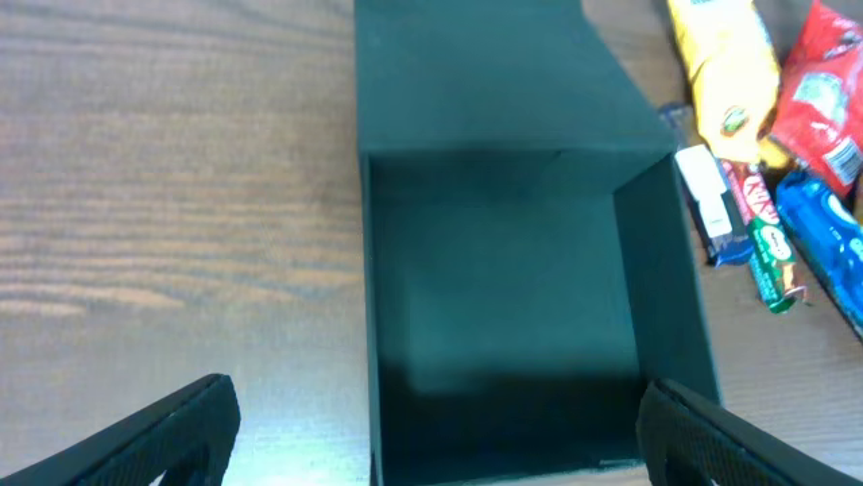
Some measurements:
Figure out the distance from the fingertips to the blue cookie packet seen at [825, 231]. In metres, please. A rough figure will do.
0.38m from the fingertips.
Please say distance from gripper finger tip until the yellow snack packet seen at [723, 39]. In metres, please. A rough figure will do.
The gap is 0.40m.
